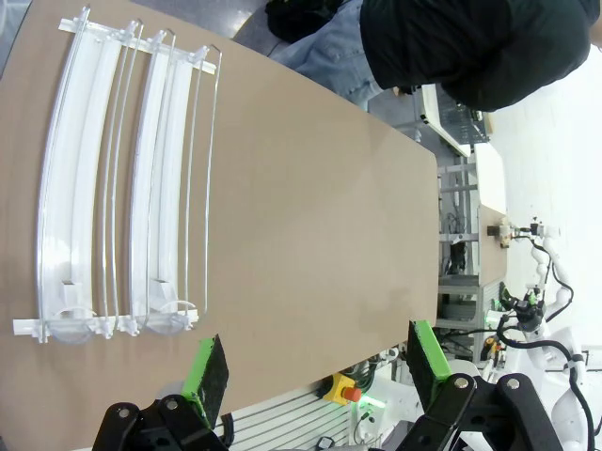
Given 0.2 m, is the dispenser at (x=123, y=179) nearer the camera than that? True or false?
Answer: false
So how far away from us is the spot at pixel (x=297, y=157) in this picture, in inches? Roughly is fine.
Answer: Roughly 24 in.
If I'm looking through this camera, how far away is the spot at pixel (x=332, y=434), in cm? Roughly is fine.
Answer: 89 cm or so.
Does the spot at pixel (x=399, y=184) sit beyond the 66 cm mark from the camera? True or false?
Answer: true
